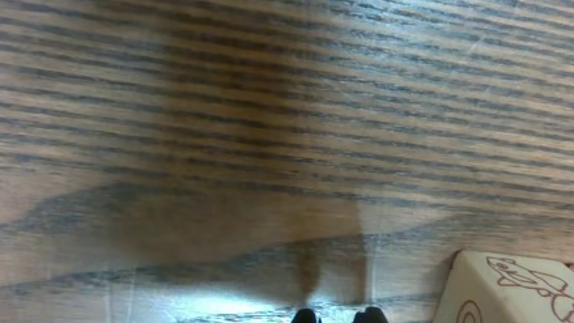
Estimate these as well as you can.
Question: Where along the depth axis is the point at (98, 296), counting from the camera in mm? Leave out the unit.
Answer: 98

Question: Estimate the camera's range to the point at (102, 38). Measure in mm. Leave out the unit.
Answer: 81

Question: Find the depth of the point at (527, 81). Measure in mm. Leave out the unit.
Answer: 85

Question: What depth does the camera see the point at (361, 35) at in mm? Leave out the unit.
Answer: 82

